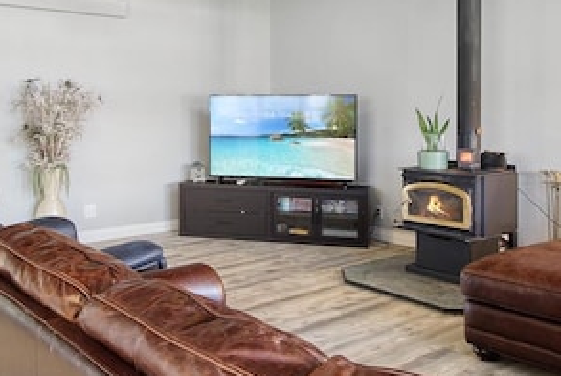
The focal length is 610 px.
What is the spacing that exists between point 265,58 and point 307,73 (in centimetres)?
64

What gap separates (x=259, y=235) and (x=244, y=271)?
3.59 ft

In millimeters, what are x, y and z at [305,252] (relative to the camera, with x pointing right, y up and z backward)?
(194, -530, -5337)

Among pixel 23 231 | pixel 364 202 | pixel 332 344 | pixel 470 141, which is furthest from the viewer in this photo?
pixel 364 202

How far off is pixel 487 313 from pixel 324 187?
275 centimetres

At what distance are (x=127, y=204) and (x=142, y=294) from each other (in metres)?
4.85

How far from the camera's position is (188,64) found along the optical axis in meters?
6.17

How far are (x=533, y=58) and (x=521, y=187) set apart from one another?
1002 millimetres

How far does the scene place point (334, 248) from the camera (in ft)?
18.1

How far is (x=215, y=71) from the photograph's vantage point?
641 centimetres

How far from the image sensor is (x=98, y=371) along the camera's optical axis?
40.5 inches

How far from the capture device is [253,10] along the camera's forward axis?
260 inches

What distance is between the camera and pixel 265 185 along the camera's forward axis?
582cm

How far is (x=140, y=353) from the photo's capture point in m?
1.02

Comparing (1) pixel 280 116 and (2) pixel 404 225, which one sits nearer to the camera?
(2) pixel 404 225

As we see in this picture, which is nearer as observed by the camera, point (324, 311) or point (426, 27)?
point (324, 311)

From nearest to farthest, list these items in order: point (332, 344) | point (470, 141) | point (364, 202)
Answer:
point (332, 344) < point (470, 141) < point (364, 202)

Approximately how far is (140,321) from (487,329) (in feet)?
7.84

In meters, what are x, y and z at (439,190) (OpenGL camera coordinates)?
(1.13, 0.00, -4.55)

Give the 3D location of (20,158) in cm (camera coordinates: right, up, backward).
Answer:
(-226, 26, -508)

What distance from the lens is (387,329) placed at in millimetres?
3521

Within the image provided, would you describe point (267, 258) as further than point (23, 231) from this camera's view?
Yes

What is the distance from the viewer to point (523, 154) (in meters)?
4.96
